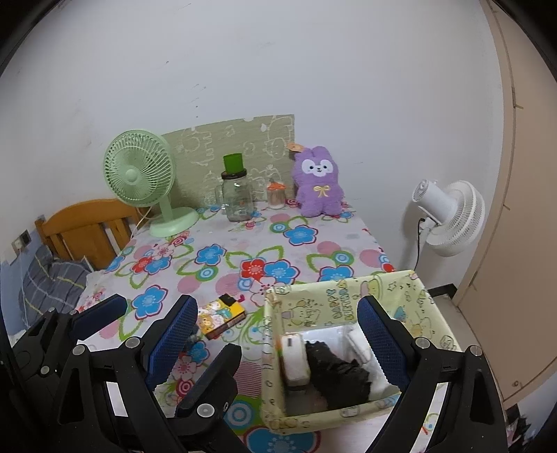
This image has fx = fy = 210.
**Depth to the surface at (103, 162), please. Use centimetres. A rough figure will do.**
41 cm.

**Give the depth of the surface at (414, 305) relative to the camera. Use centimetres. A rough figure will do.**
22 cm.

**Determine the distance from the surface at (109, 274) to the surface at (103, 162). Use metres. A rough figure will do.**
0.30 m.

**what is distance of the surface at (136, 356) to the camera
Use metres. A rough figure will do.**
0.06 m.

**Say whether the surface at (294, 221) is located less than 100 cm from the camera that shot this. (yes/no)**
Yes.

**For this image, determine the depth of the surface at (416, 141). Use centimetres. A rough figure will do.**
61 cm.

